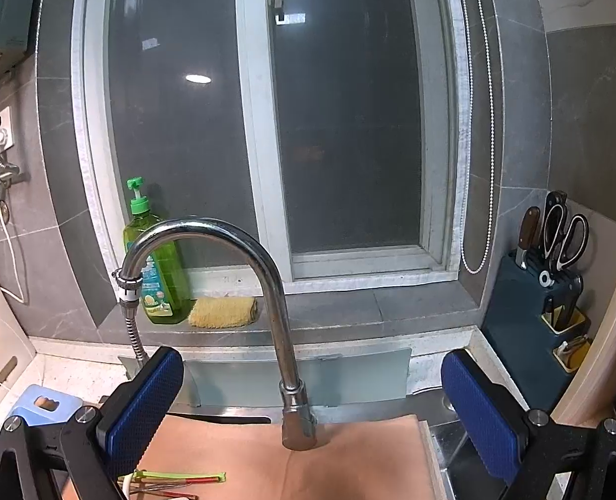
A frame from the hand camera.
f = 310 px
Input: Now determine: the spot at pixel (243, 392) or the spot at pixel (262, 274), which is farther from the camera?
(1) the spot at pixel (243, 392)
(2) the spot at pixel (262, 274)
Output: (1)
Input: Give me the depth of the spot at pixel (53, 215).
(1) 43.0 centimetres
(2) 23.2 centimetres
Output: (1)
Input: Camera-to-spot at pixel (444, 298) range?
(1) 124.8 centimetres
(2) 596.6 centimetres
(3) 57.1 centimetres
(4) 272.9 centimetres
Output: (3)
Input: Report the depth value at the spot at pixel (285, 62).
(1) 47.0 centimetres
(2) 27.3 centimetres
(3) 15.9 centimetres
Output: (1)
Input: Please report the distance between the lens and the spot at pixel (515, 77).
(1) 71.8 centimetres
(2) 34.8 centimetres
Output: (2)
